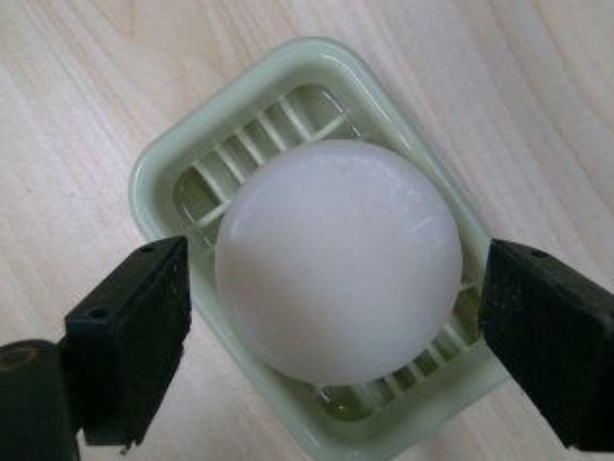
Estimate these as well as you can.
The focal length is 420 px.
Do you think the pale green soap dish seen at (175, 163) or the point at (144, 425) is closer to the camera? The point at (144, 425), by the look of it.
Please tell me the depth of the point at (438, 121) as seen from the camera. About 6.2 inches from the camera.
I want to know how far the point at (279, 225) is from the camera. 4.1 inches, roughly.
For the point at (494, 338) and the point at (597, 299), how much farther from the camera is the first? The point at (494, 338) sits 0.9 inches further back.
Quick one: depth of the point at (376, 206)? It's 4.1 inches away.
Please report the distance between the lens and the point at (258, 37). Roughly 6.1 inches.
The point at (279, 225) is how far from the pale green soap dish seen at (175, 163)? It's about 1.8 inches.
